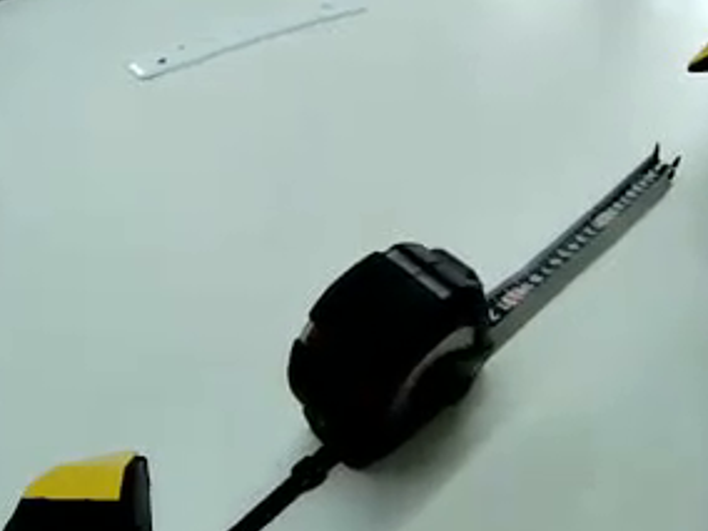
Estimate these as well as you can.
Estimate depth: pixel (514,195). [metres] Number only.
0.342
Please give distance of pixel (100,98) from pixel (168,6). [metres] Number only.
0.248
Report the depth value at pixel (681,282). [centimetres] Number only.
28.3
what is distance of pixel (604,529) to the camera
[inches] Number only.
7.5
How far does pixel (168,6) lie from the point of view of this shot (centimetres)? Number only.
61.0
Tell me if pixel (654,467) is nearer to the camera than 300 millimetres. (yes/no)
yes
